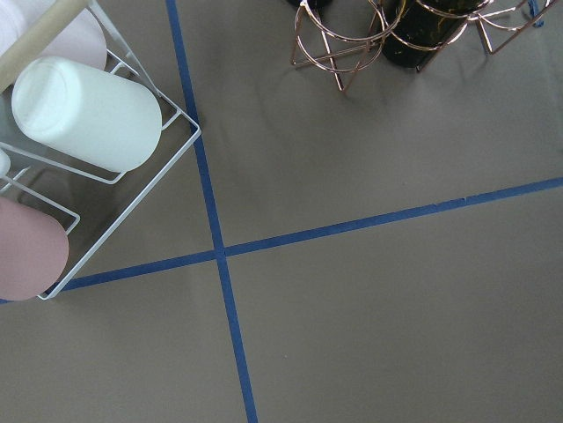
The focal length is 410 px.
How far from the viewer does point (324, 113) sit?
1.437ft

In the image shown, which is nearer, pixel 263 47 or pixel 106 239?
pixel 106 239

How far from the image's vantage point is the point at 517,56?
0.455 metres

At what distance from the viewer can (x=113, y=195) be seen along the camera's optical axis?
0.417 m

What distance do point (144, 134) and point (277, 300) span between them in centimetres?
20.7

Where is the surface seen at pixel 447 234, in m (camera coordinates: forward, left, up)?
(0.434, -0.175, -0.022)

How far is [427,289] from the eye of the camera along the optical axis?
0.428m

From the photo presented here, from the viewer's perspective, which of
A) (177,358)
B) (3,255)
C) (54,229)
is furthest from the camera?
(177,358)

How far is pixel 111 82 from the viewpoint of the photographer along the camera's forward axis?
291 mm

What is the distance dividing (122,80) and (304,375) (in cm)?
31.8

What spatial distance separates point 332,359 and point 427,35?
327 millimetres

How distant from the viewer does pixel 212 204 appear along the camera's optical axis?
1.389 feet

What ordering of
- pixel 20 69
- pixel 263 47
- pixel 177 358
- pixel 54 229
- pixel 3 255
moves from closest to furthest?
pixel 20 69
pixel 3 255
pixel 54 229
pixel 177 358
pixel 263 47

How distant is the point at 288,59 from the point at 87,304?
1.073 ft

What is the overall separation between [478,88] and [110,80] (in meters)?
0.376

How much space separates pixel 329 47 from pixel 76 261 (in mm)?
345

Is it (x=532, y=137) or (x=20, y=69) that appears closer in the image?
(x=20, y=69)

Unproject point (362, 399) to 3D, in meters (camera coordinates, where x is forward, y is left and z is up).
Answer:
(0.415, -0.082, -0.188)

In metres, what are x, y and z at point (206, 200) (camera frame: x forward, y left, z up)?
(0.423, 0.078, 0.014)

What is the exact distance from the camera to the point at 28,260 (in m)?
0.315

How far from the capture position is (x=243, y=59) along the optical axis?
0.438 m

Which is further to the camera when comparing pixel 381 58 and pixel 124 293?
pixel 381 58

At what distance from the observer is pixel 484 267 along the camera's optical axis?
1.422ft
